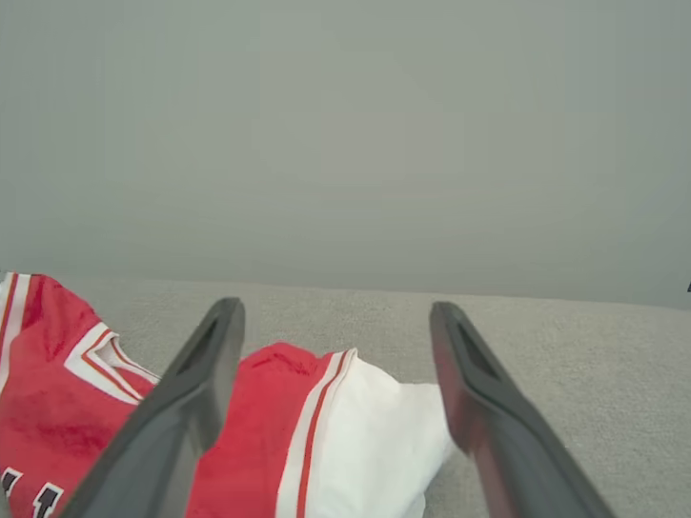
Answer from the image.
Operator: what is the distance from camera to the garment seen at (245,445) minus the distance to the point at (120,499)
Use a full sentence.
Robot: The garment seen at (245,445) sits deeper in the scene than the point at (120,499), by 0.177 m.
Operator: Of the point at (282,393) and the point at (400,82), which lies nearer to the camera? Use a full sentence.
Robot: Comparing how far the point at (282,393) and the point at (400,82) are from the camera, the nearer is the point at (282,393).
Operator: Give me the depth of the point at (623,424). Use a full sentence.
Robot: In this image, the depth of the point at (623,424) is roughly 0.308 m.
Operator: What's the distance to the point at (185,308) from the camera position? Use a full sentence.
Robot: The depth of the point at (185,308) is 0.425 m.
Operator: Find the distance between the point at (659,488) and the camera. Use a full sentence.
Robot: The point at (659,488) sits 0.262 m from the camera.
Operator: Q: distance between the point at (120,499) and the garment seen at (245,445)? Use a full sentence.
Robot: A straight line from the point at (120,499) to the garment seen at (245,445) would be 0.189 m long.
